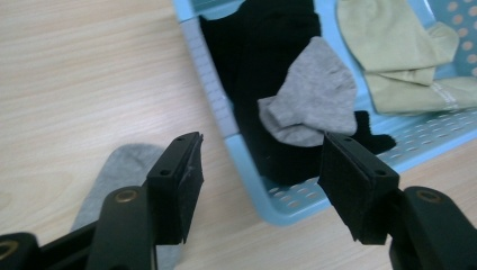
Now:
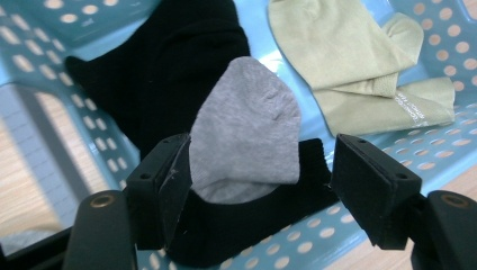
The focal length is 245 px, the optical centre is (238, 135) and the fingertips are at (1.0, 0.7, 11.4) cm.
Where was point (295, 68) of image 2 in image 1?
[353, 53]
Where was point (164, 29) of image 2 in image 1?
[262, 7]
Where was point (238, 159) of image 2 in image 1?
[312, 110]
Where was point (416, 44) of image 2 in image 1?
[452, 47]
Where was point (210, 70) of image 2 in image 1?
[293, 43]
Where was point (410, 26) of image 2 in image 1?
[448, 33]
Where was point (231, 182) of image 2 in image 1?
[302, 128]
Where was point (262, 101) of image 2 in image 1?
[327, 74]
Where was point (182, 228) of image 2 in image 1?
[265, 155]
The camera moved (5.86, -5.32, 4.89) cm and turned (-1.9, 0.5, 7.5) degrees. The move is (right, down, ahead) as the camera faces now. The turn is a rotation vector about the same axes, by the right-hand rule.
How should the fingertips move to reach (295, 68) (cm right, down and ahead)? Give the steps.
Match in image 1: (353, 53)
Lens distortion: small
Without the rotation = (353, 53) rotated by (1.9, -0.5, -7.5) degrees = (340, 30)
Shift in x = 340 - 295 = 45 px
Pixels from centre = 340 - 238 = 102 px
Depth = (focal length · move right - pixels from centre · move ahead) / shift = (245 · 5.86 - 102 · 4.89) / 45 = (1435.7 - 498.78) / 45 = 936.92 / 45 = 20.8 cm
Right of the camera = (x - centre x) · depth / focal length = (295 - 238) · 20.8 / 245 = 4.8 cm
Down from the camera = (y - centre y) · depth / focal length = (68 - 135) · 20.8 / 245 = -5.7 cm
Offset = (right, down, depth) - fingertips = (4.8, -5.7, 20.8) - (1.0, 0.7, 11.4) = (3.8, -6.4, 9.4) cm
Is that point where the fingertips would close? no
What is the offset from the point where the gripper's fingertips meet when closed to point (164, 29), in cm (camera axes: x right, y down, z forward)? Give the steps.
Match in image 1: (262, 7)
Lens distortion: small
Without the rotation = (262, 7) rotated by (1.9, -0.5, -7.5) degrees = (243, -5)
Shift in x = 243 - 164 = 79 px
Pixels from centre = 243 - 238 = 5 px
Depth = (focal length · move right - pixels from centre · move ahead) / shift = (245 · 5.86 - 5 · 4.89) / 79 = (1435.7 - 24.45) / 79 = 1411.25 / 79 = 17.9 cm
Right of the camera = (x - centre x) · depth / focal length = (164 - 238) · 17.9 / 245 = -5.4 cm
Down from the camera = (y - centre y) · depth / focal length = (29 - 135) · 17.9 / 245 = -7.7 cm
Offset = (right, down, depth) - fingertips = (-5.4, -7.7, 17.9) - (1.0, 0.7, 11.4) = (-6.4, -8.4, 6.5) cm
Is that point where the fingertips would close? no
